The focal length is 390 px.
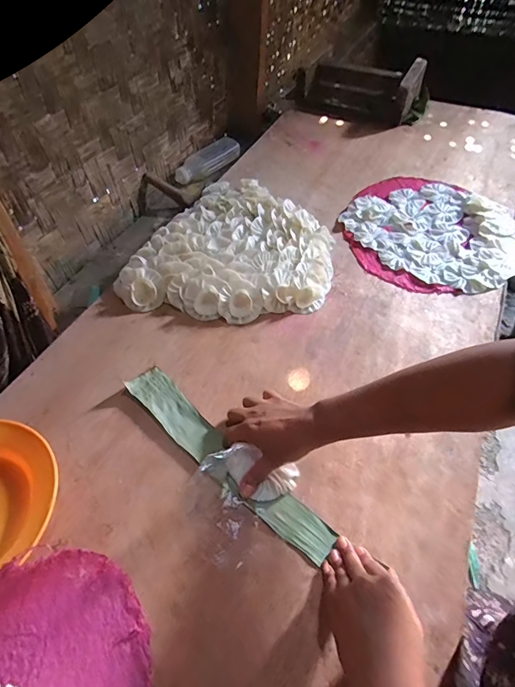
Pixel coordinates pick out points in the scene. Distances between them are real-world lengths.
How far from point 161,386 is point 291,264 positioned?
31.2cm

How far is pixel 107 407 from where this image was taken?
0.556 meters

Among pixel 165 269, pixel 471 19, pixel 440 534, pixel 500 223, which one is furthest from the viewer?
pixel 471 19

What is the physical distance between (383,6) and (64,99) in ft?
6.440

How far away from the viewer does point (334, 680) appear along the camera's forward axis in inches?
14.57

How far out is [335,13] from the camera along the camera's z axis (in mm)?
1616

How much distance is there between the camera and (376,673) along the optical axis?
313 mm

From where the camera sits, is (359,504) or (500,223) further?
(500,223)

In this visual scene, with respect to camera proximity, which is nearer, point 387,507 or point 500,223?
point 387,507

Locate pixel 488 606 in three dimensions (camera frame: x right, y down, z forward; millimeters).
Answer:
(265, 301, 443)

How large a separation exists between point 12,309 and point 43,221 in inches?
10.74

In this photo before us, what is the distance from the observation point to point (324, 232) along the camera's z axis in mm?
758

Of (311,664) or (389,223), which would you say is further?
(389,223)

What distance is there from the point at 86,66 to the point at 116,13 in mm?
124

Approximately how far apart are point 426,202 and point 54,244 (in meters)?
0.799

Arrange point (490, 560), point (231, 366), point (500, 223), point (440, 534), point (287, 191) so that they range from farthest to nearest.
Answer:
point (490, 560) → point (287, 191) → point (500, 223) → point (231, 366) → point (440, 534)

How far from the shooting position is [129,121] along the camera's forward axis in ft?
2.769

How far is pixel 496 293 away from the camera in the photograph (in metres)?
0.691

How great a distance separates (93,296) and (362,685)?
0.750 meters

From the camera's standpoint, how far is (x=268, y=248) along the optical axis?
28.10 inches

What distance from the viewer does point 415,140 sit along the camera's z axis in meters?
1.025

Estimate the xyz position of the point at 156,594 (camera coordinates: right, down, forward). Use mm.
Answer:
(-107, 266, 408)

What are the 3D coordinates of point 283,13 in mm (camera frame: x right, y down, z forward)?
(82, -1054, 1232)
